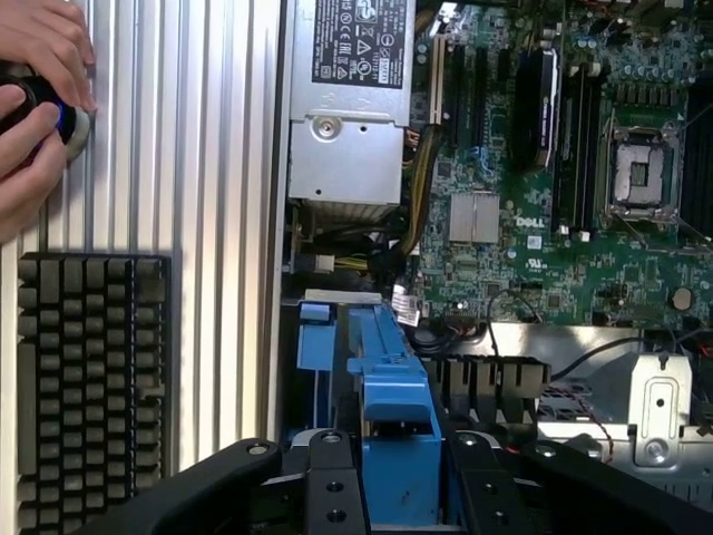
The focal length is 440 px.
Tell me the distance from the viewpoint to pixel [146, 207]. Answer in metres. Answer in JSON.
Answer: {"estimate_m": 0.406}
What is the depth value of pixel [451, 174] in metres? Answer in JSON.
Answer: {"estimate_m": 0.397}
Tell me the distance from the viewpoint to pixel [674, 318]. Answer in metres. Answer in JSON.
Answer: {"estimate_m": 0.413}
How much distance separates the camera from pixel [679, 340] in metres? Answer in JSON.
Answer: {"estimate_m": 0.380}
Give me the range from the camera to pixel [546, 310]. Answer in metres. Answer in JSON.
Answer: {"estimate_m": 0.407}
